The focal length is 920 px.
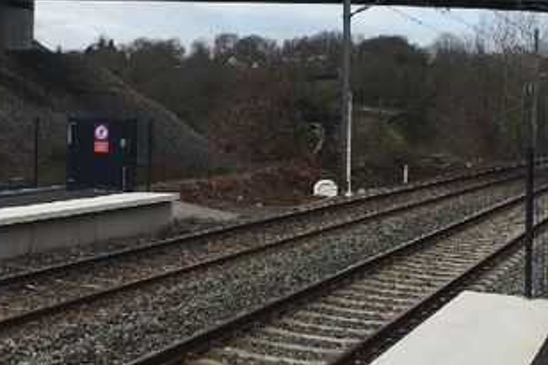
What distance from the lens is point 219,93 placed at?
240 ft

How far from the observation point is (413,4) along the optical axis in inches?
1715

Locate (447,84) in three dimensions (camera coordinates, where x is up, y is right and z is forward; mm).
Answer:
(7889, 13927, 74723)

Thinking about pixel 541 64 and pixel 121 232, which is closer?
pixel 121 232

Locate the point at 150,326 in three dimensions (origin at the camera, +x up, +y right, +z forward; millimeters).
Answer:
(-1710, -1474, 11063)

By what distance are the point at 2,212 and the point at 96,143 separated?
762 cm

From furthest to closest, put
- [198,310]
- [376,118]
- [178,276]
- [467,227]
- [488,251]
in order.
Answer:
[376,118]
[467,227]
[488,251]
[178,276]
[198,310]

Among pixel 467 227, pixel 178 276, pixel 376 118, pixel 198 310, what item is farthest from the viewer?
pixel 376 118

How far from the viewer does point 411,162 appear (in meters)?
52.8

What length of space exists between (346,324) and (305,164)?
98.4 ft

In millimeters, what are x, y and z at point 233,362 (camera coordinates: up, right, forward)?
(-1843, -416, 9633)

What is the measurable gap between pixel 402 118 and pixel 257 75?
29.7 metres

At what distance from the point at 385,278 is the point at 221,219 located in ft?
31.8

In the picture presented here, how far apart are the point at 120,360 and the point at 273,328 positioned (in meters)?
2.38

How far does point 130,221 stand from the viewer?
20278mm

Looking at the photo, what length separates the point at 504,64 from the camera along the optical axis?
228 ft

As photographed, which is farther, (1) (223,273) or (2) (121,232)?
(2) (121,232)

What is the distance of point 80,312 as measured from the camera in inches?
469

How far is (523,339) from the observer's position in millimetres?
9321

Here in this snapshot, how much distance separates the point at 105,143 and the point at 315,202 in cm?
898

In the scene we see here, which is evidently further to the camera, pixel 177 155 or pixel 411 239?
pixel 177 155

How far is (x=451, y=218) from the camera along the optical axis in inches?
1008

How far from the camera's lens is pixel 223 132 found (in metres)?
50.9
